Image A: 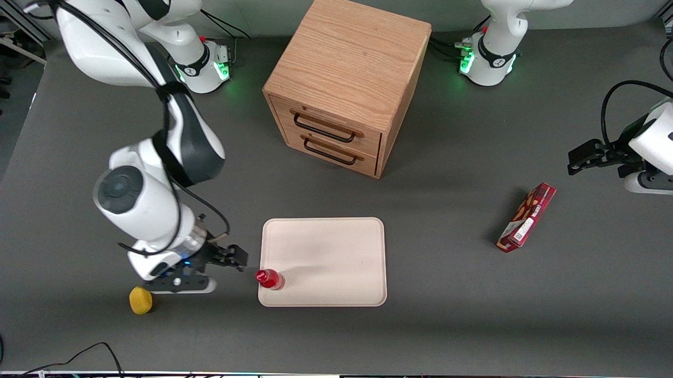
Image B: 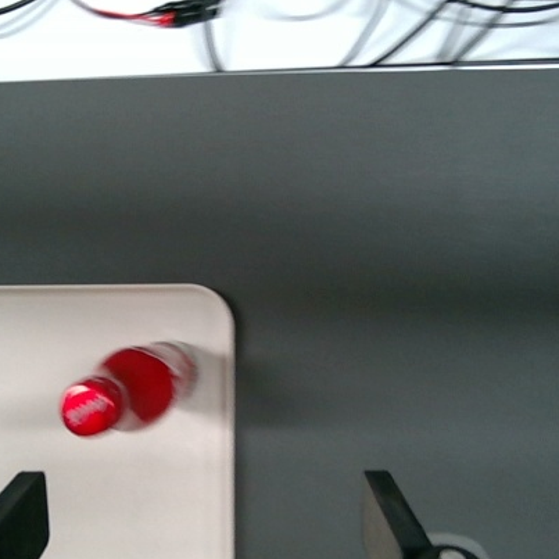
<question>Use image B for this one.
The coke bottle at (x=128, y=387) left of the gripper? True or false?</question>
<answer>true</answer>
